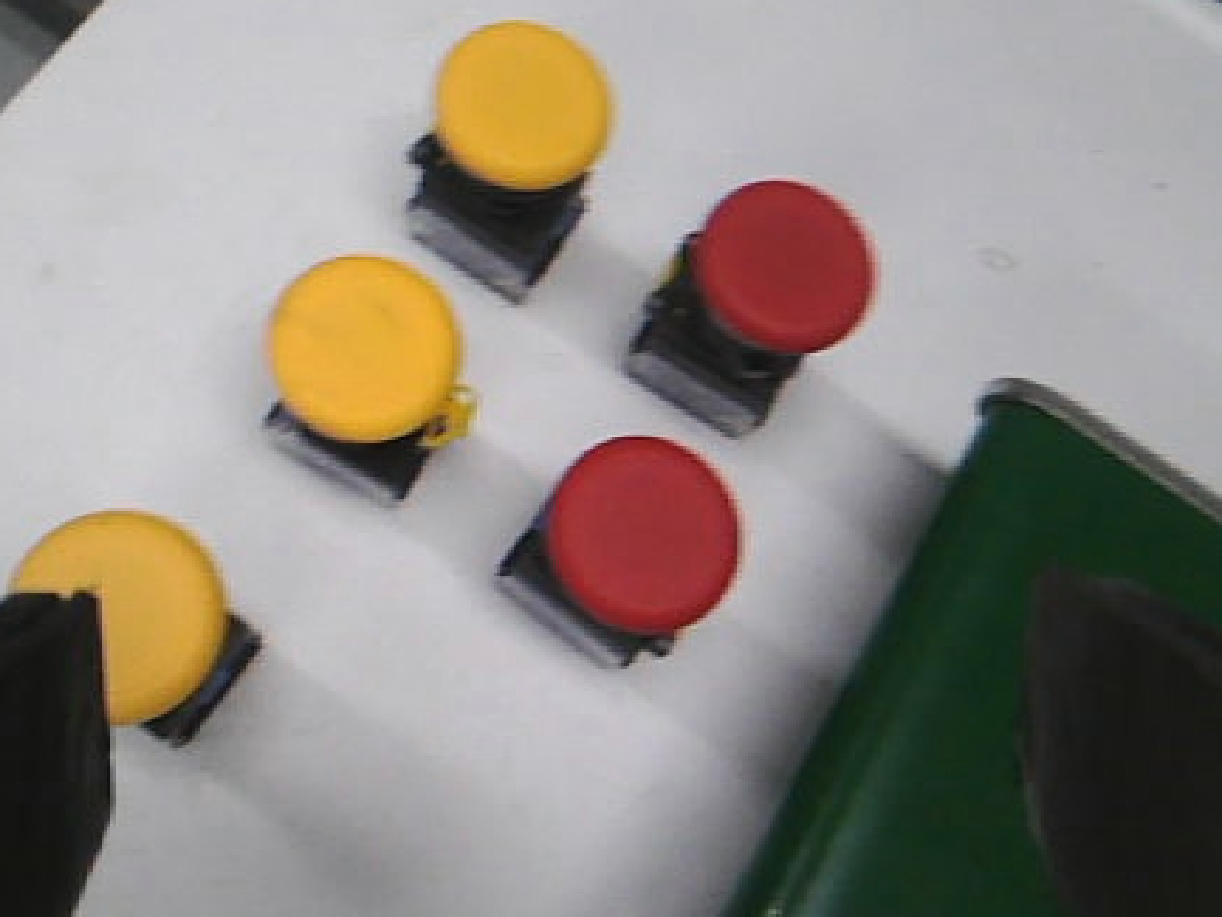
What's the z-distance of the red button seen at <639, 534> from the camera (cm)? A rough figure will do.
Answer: About 26 cm from the camera.
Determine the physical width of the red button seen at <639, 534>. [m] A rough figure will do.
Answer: My estimate is 0.04 m.
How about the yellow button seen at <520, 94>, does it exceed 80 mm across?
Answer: no
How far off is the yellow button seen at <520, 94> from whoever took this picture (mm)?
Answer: 288 mm from the camera.
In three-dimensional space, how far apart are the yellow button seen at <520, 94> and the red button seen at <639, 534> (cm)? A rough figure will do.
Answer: My estimate is 9 cm.
